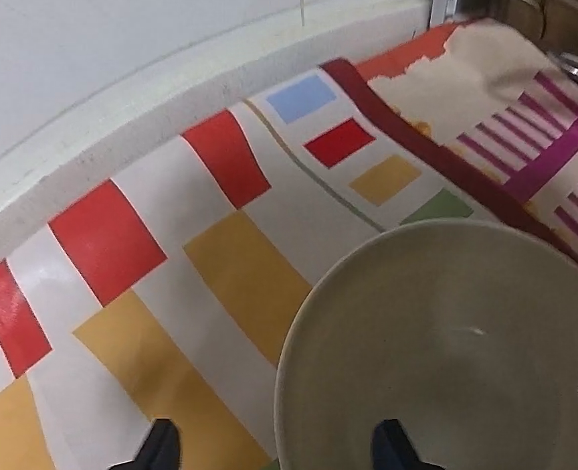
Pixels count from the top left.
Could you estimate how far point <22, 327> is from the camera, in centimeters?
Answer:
16.3
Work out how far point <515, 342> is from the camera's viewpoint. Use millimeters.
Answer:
131
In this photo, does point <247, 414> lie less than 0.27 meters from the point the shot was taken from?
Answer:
yep
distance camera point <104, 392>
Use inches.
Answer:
5.8
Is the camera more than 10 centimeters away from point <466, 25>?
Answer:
yep
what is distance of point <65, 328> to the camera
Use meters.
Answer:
0.167
